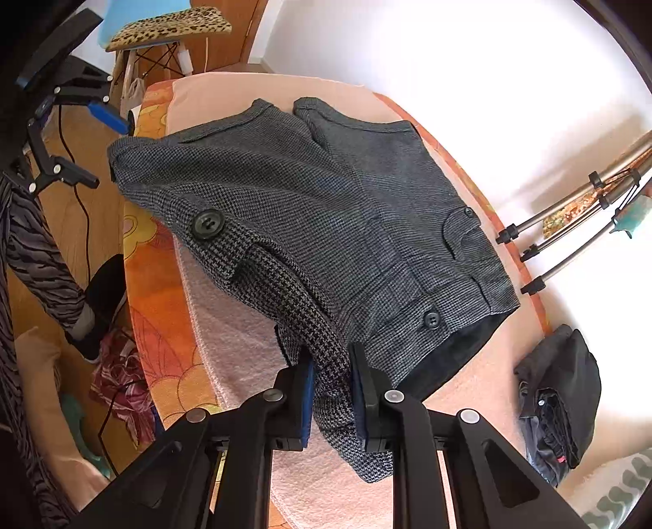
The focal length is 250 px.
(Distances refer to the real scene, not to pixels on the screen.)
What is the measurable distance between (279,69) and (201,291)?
152.7 centimetres

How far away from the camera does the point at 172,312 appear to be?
0.532 ft

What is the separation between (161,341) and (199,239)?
102mm

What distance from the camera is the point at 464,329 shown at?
0.240 meters

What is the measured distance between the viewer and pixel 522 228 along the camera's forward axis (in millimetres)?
352

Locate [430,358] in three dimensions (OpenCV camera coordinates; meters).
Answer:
(0.095, 0.071, 0.215)

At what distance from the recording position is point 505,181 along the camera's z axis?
426 millimetres

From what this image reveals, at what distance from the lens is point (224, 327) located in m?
0.173

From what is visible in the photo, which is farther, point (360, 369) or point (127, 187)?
point (127, 187)

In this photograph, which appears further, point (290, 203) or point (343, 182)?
point (343, 182)

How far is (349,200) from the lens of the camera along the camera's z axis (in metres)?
0.246

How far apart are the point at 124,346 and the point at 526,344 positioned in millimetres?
745

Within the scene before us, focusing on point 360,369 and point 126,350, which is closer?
point 360,369

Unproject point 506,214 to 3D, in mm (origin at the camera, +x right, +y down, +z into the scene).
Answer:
(403, -155, 452)

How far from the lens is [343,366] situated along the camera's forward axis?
0.347ft

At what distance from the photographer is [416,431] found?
2.32 inches

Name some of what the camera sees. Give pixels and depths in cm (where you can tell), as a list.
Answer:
- leopard-print stool [167,29]
- shorts [326,228]: 22.4 cm

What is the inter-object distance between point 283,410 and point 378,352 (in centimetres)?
13.8
